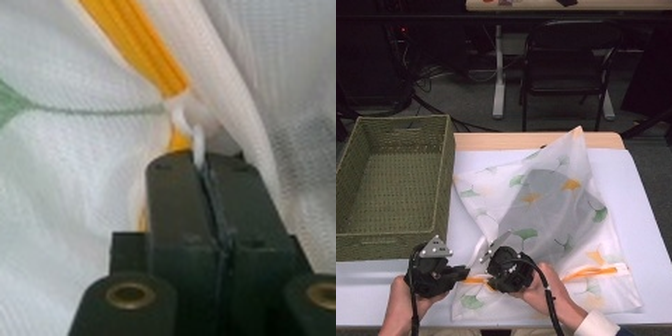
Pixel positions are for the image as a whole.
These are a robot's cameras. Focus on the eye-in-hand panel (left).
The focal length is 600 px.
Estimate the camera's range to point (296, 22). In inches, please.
3.5 in.

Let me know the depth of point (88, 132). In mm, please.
104 mm.

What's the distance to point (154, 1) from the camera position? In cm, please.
9.2 cm.

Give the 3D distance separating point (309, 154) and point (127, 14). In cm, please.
3.7 cm.

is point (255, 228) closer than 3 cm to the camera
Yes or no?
No.

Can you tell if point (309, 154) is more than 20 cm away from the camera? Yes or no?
No.

